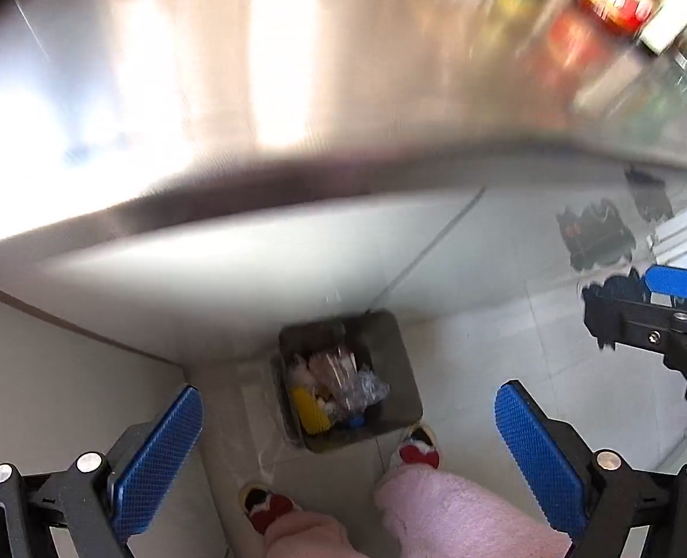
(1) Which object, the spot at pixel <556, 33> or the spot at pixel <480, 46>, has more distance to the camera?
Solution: The spot at pixel <556, 33>.
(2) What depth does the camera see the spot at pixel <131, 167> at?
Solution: Roughly 0.094 m.
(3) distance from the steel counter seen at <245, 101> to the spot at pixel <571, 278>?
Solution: Roughly 1.296 m.
